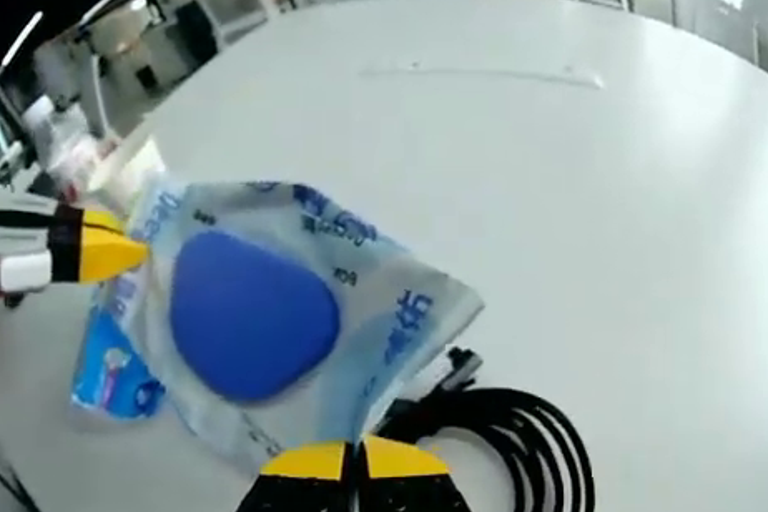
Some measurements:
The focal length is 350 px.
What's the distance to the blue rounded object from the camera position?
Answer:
15.6 centimeters
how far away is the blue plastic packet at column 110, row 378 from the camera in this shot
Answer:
20.4 centimeters
